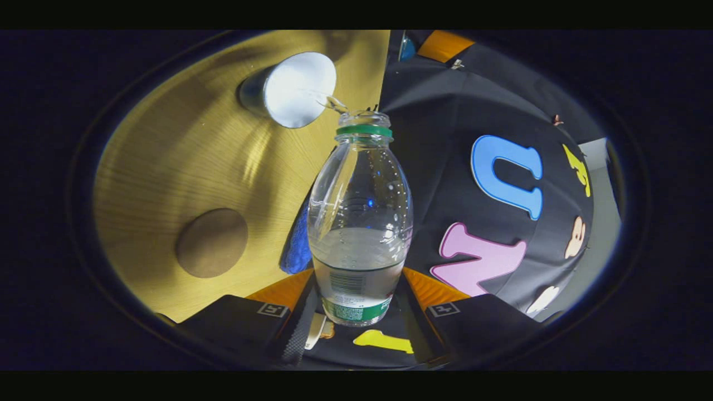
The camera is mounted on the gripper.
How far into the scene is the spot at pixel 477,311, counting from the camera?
Somewhere near 0.066 meters.
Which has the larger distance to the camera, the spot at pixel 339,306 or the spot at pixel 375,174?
Farther: the spot at pixel 339,306
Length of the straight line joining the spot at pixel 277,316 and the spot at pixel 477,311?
Straight line: 0.100 meters.
